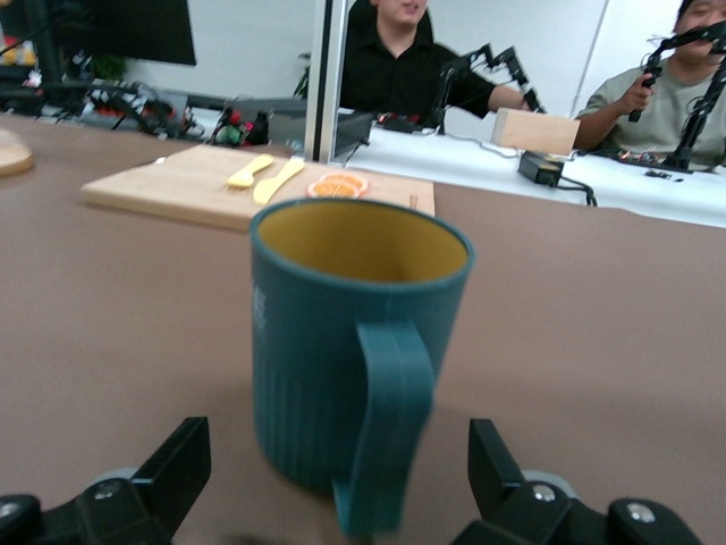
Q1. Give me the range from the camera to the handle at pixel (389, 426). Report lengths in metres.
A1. 0.124 metres

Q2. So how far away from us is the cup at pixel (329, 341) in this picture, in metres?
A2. 0.135 metres

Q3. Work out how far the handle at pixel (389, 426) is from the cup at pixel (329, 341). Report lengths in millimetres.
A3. 31 millimetres

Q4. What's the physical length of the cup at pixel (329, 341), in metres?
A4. 0.120 metres

